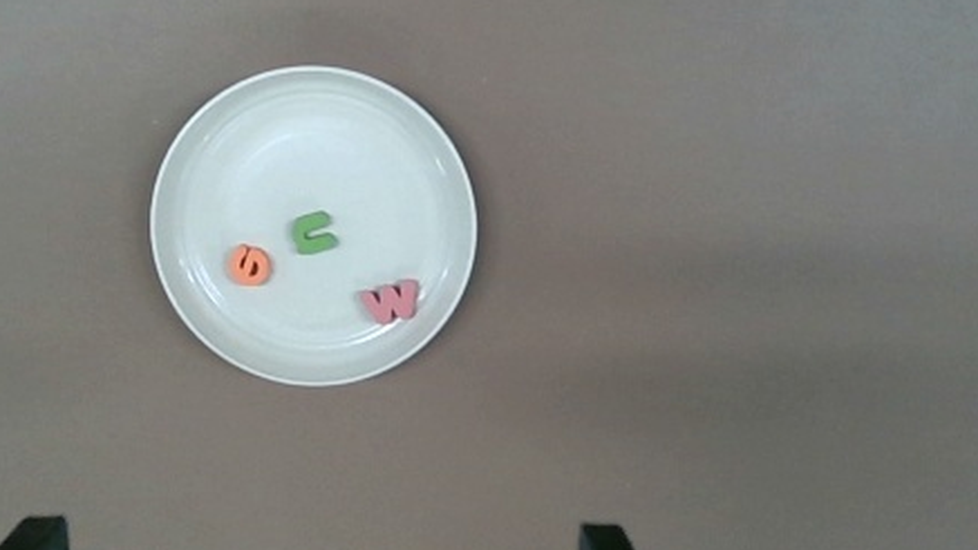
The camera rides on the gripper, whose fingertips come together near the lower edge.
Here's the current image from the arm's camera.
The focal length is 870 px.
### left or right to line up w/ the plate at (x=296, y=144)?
To reach the plate at (x=296, y=144), the hand has to go left.

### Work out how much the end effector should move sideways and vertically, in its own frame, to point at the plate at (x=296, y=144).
The sideways and vertical offset from the gripper's axis to the plate at (x=296, y=144) is 42 mm to the left and 67 mm up.

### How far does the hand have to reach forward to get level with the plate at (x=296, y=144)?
Counting only the direction the gripper points, the plate at (x=296, y=144) is ahead of the jaw tips by 386 mm.

